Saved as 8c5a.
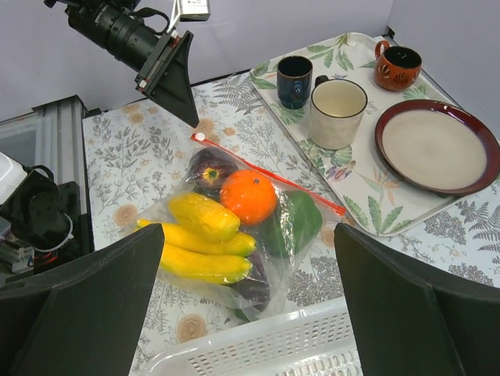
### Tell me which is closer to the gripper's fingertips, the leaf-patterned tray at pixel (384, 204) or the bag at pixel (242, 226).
bag

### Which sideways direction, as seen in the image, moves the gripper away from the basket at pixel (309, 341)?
left

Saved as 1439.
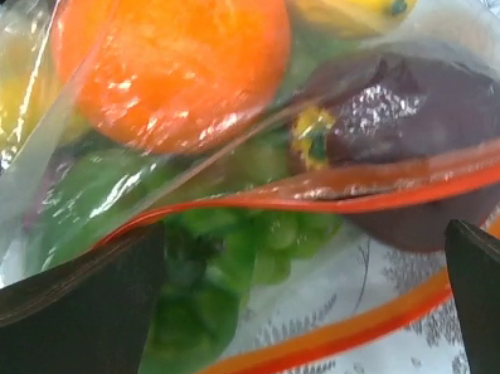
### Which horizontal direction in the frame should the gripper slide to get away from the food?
right

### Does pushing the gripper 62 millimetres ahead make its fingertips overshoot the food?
Yes

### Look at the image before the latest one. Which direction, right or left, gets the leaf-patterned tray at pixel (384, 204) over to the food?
left

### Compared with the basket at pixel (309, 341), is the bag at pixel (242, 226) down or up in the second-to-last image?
up

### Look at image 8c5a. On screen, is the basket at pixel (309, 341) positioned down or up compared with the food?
down

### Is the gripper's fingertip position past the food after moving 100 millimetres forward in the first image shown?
No

